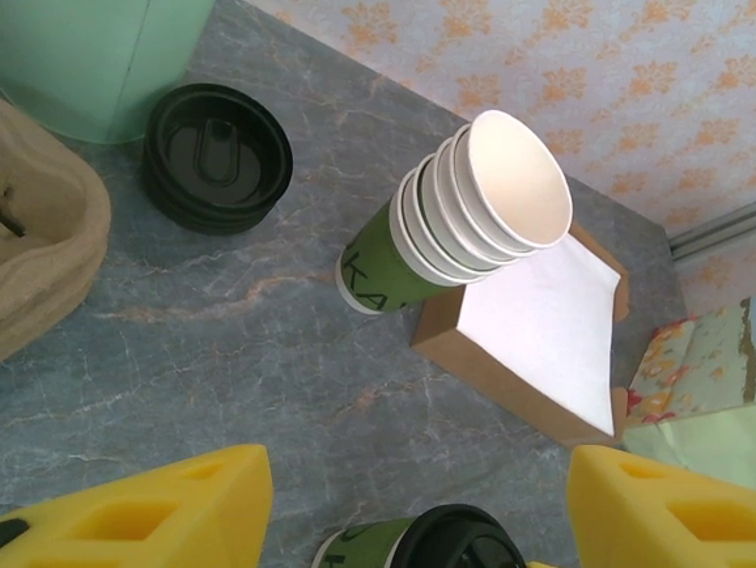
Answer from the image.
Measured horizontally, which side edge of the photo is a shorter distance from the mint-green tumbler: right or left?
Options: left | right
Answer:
left
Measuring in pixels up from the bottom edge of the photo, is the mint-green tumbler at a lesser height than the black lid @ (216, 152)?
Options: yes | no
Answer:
no
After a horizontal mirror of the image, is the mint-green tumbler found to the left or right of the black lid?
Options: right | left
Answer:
right
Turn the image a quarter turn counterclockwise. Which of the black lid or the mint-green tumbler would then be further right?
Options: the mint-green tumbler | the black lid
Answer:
the black lid
